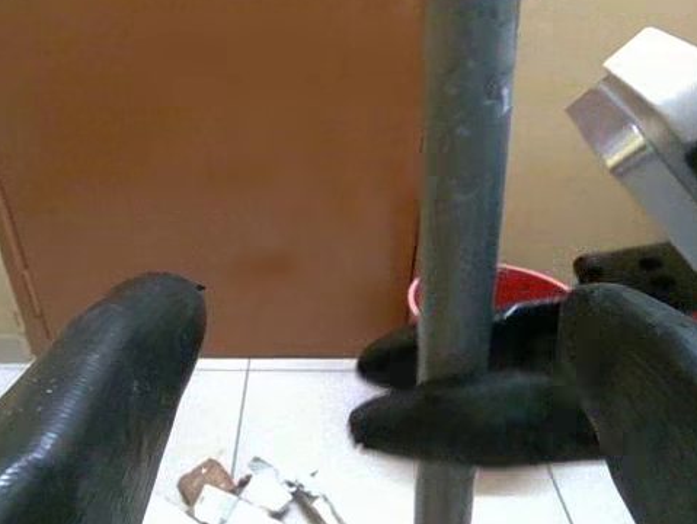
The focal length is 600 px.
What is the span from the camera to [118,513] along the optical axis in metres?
0.068

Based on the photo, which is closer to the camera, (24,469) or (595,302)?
(24,469)

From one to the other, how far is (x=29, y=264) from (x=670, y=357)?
122.4 cm

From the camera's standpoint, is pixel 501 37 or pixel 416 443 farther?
pixel 416 443

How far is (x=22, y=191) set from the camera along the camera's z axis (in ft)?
3.389

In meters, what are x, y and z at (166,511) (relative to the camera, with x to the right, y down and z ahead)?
(-0.292, 0.401, 0.927)

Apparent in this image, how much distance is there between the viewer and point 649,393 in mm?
79

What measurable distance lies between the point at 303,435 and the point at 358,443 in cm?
96.4

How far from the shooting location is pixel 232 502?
0.930 m

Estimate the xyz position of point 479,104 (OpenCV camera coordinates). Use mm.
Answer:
(24, -29, 110)

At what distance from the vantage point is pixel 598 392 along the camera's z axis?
3.62 inches

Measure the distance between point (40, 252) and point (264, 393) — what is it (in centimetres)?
50.9

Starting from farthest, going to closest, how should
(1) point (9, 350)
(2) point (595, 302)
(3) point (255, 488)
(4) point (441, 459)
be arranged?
1. (1) point (9, 350)
2. (3) point (255, 488)
3. (4) point (441, 459)
4. (2) point (595, 302)

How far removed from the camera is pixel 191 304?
3.47 inches

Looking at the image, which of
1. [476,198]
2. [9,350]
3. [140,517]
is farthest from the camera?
[9,350]

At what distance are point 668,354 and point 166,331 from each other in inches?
2.65

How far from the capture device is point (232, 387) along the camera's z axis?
117.8cm

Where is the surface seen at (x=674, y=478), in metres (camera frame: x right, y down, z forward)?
(0.040, 0.026, 0.073)

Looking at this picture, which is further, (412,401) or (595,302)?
(412,401)

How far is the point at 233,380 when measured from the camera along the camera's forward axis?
47.03 inches

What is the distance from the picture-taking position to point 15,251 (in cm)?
108.8

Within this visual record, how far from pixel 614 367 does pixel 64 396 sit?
74mm

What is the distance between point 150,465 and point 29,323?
1259 millimetres
